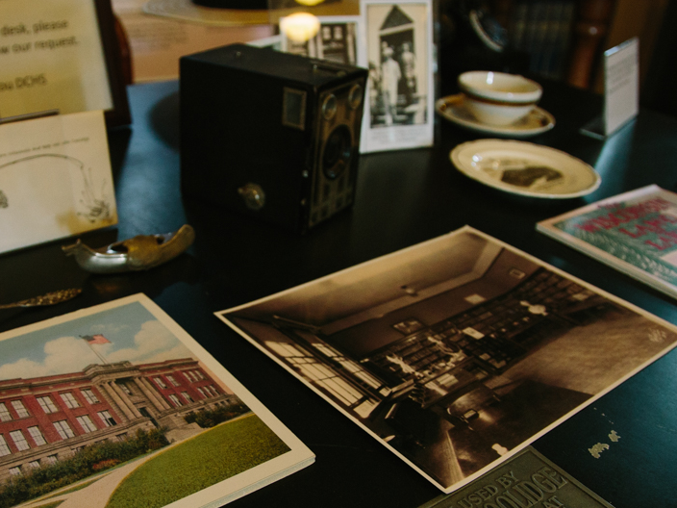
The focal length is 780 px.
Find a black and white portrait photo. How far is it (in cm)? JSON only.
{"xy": [397, 72], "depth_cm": 76.7}
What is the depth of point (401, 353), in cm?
50.7
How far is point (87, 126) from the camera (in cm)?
58.7
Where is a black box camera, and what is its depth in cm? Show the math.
Location: (269, 133)
Endpoints: (179, 84), (355, 179)
Apparent size = sqrt((355 - 179)^2 + (179 - 84)^2) = 200 px
Physical size ≈ 16.0 cm
Distance from the camera = focal length * physical size / apparent size = 780 * 16.0 / 200 = 62.4 cm
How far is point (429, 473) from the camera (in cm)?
42.1
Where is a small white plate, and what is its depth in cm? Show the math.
Location: (525, 168)
Endpoints: (451, 154), (599, 183)
Apparent size = sqrt((599 - 451)^2 + (183 - 154)^2) = 151 px
Physical size ≈ 14.5 cm
Distance from the camera = focal length * physical size / apparent size = 780 * 14.5 / 151 = 74.9 cm
